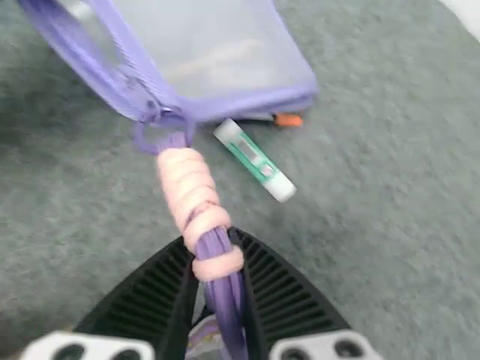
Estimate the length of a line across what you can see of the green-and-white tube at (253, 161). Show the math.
True size ≈ 1.8 cm
Opposite edges: (247, 168), (263, 153)
Size in the image = √((263 − 247)² + (168 − 153)²) = 22 px
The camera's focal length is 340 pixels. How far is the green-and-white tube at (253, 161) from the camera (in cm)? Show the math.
Distance = focal length × true size / size in the image = 340 × 1.8 / 22 = 27.8 cm
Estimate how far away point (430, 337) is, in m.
0.323
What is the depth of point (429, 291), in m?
0.333
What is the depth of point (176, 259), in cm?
10.9
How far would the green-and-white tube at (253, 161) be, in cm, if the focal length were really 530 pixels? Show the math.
Distance = focal length × true size / size in the image = 530 × 1.8 / 22 = 43.4 cm
